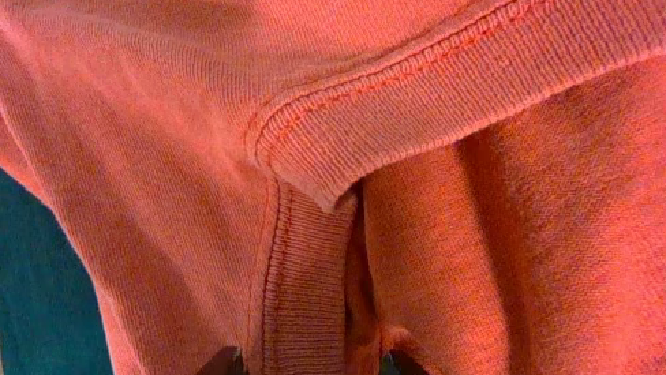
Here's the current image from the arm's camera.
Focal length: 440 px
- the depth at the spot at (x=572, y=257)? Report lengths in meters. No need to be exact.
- approximately 0.09 meters
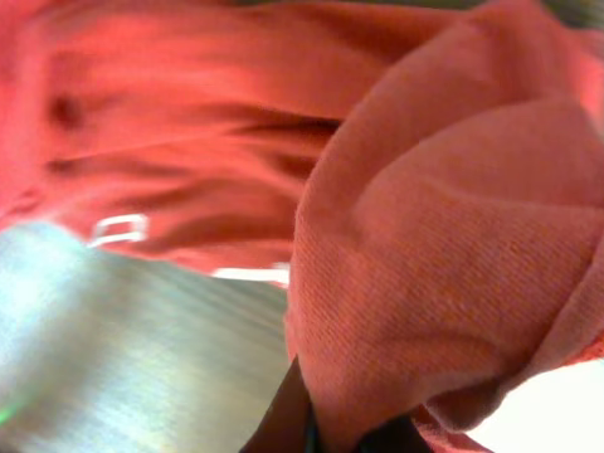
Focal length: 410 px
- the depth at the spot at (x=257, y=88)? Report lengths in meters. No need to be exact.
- approximately 0.22 meters
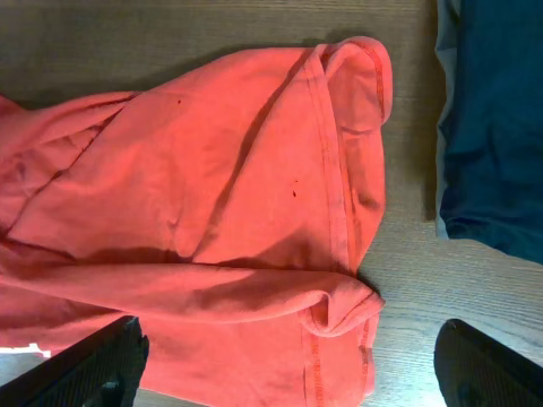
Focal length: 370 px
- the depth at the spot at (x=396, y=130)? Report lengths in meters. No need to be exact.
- approximately 0.31 meters
